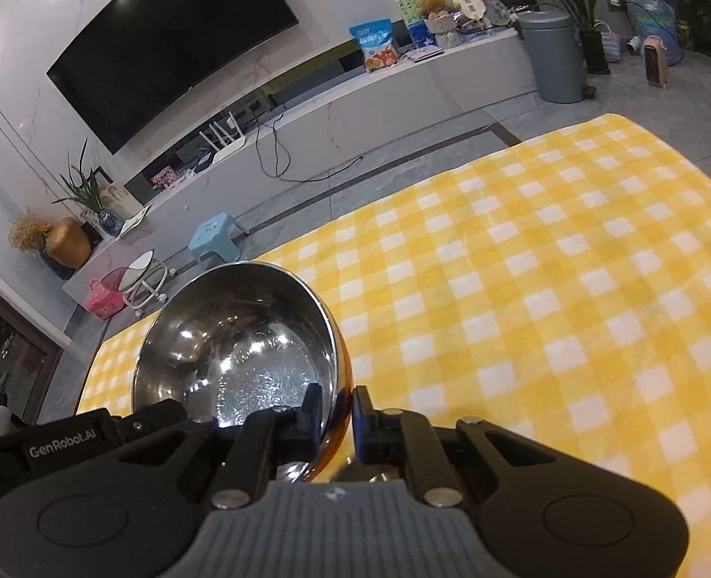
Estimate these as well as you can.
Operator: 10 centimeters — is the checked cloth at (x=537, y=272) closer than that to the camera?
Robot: nope
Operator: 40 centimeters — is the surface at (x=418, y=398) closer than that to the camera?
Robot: yep
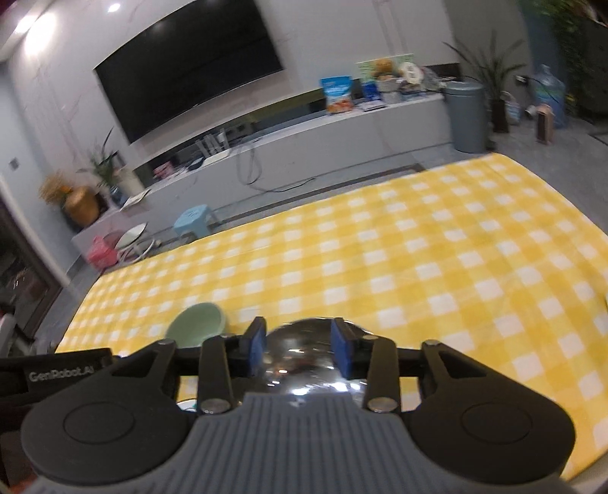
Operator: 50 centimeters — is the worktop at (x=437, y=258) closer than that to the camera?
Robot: yep
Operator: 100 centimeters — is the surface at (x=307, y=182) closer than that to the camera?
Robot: nope
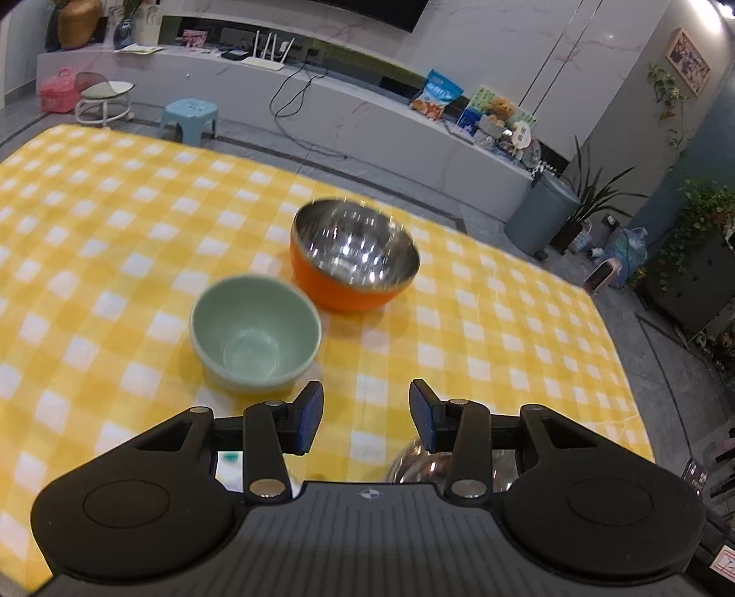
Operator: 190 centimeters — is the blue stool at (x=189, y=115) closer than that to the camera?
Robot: yep
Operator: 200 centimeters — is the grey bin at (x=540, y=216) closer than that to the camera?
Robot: yep
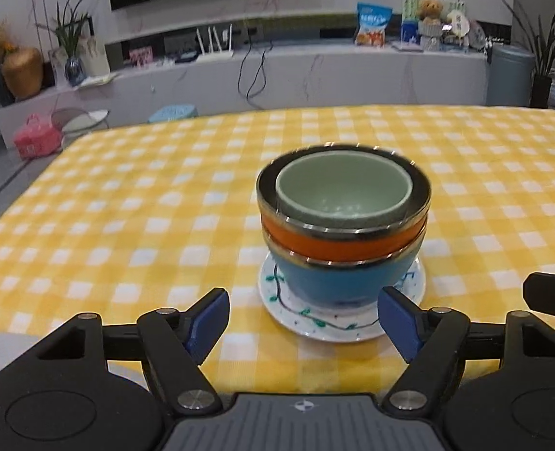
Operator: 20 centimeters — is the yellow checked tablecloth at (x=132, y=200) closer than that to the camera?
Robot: nope
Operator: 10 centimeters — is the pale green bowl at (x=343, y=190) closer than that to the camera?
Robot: nope
